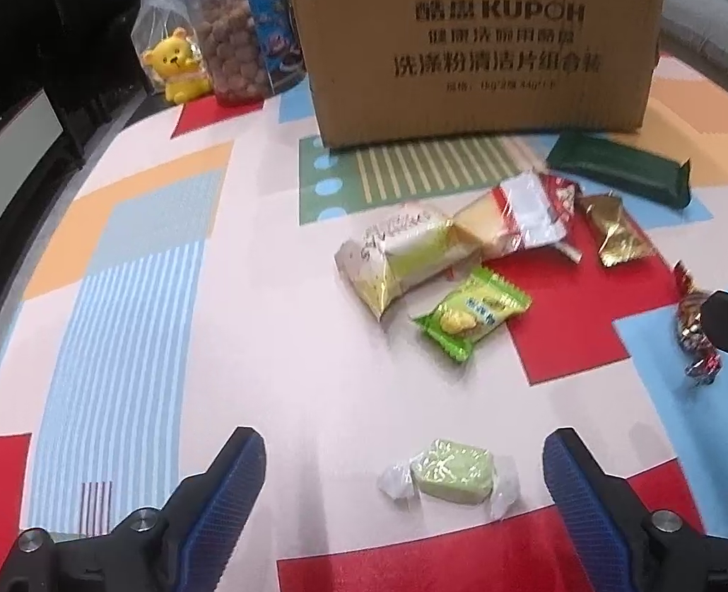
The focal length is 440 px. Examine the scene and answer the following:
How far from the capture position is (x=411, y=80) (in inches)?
9.49

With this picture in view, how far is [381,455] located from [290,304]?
3.41 inches

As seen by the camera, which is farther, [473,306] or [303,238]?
[303,238]

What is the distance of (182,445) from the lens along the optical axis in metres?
0.164

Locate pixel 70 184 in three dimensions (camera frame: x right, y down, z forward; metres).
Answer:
(-1.152, -0.444, 1.376)

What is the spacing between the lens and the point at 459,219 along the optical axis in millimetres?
206

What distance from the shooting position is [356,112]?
25.7 centimetres

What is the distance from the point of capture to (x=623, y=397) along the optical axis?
144 mm

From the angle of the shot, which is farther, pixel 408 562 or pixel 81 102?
pixel 81 102

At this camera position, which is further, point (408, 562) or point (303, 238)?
point (303, 238)

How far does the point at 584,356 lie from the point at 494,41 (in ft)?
0.614

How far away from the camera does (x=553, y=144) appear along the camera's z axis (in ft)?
0.856

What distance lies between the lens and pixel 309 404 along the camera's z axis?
16.8cm

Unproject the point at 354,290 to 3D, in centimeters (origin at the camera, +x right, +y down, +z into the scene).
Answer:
(-0.4, -0.3, 20.3)

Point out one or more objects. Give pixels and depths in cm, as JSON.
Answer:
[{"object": "cardboard box", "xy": [479, 29], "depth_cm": 21.4}]

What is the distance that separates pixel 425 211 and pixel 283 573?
0.510ft

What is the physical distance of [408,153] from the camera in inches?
10.77
